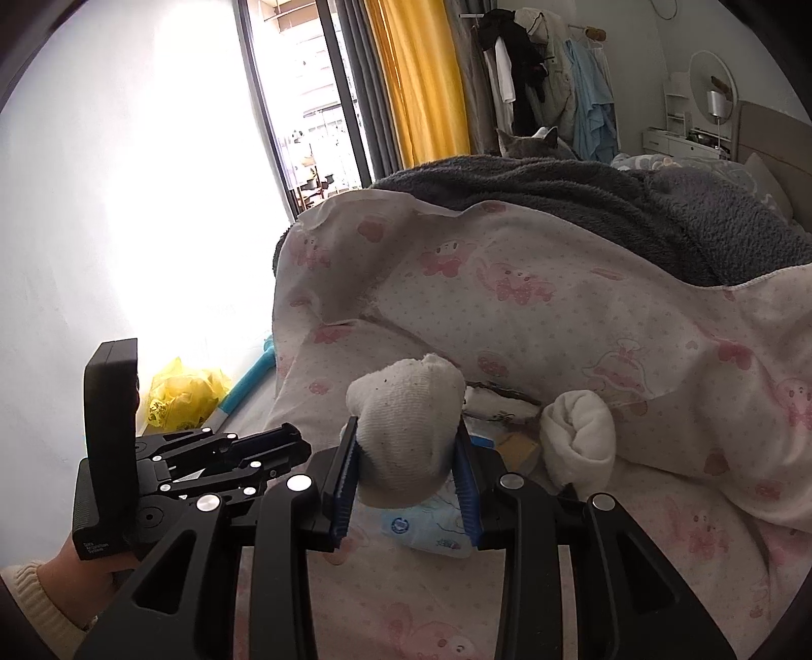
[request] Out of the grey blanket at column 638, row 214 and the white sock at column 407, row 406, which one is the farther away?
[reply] the grey blanket
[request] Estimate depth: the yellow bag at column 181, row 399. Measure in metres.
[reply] around 0.820 m
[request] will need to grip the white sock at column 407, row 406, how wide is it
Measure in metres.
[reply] around 0.036 m
